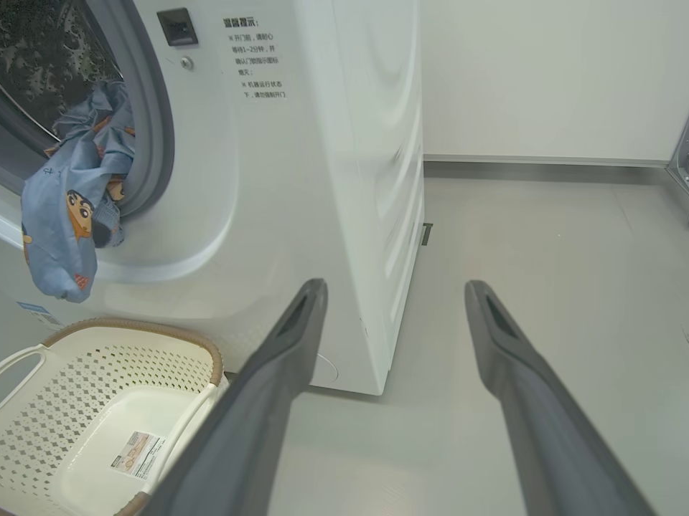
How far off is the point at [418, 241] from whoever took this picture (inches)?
27.8 inches or so.
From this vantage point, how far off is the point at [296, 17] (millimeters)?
I'd estimate 195 millimeters.
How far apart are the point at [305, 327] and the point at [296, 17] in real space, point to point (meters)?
About 0.187 meters, straight-line.
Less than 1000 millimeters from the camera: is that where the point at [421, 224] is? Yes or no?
Yes.
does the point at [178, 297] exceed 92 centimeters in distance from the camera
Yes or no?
No.
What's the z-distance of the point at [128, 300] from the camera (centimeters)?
Maybe 47.1 centimeters.
